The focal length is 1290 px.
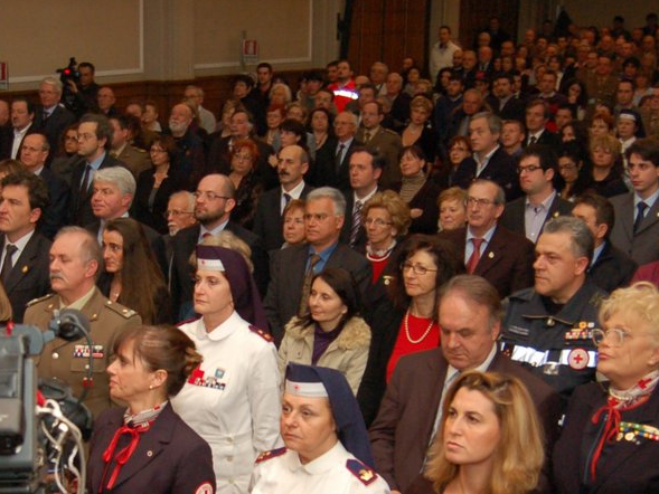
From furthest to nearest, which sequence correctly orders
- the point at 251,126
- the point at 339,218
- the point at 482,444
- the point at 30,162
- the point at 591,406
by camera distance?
1. the point at 251,126
2. the point at 30,162
3. the point at 339,218
4. the point at 591,406
5. the point at 482,444

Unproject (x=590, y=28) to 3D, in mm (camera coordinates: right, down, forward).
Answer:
(4196, -3524, 21927)

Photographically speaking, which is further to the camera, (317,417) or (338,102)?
(338,102)

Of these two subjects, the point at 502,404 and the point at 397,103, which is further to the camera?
the point at 397,103

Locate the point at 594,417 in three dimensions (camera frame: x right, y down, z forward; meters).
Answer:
(0.79, 0.51, 3.91)

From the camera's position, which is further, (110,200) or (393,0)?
(393,0)

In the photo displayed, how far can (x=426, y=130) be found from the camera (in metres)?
11.9

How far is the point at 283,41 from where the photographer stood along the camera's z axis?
1854 cm

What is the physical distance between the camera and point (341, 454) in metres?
3.35

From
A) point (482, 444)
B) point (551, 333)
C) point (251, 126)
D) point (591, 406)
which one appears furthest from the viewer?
point (251, 126)

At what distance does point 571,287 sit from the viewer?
4.83m

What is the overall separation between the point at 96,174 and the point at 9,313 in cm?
183

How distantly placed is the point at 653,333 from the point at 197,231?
3436 millimetres

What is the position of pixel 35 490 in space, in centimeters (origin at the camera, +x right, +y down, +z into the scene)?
(-50, 41, 214)

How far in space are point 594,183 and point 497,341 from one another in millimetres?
4947

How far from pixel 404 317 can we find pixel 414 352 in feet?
1.72

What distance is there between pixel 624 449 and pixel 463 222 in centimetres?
290

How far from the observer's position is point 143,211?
28.9ft

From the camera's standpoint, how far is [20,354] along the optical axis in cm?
221

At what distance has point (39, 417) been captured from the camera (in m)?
2.34

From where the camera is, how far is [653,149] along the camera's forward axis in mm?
6765

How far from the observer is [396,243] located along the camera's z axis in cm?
573

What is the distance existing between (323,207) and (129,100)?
33.5 ft
